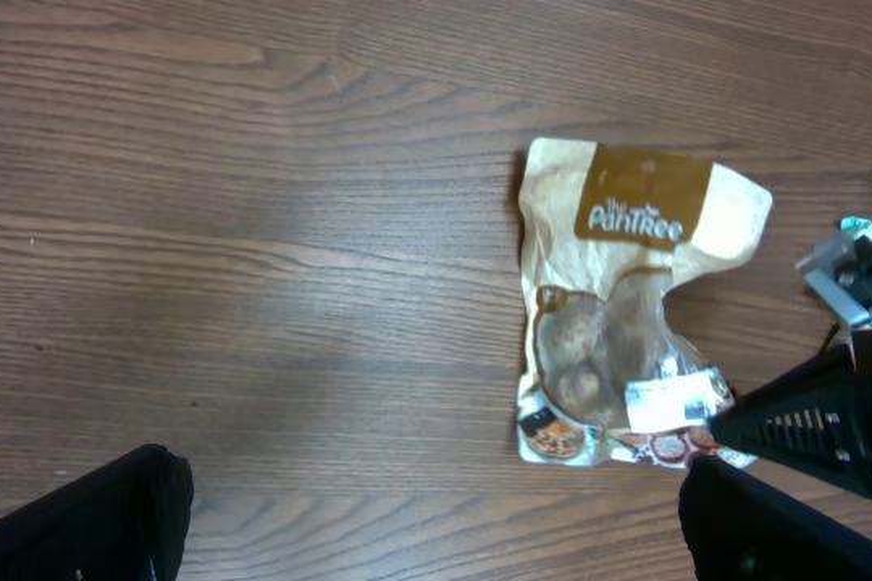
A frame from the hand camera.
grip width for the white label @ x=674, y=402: 3.2 centimeters.
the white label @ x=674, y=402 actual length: 5.6 centimeters.
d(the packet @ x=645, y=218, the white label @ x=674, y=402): 11.8 centimeters.
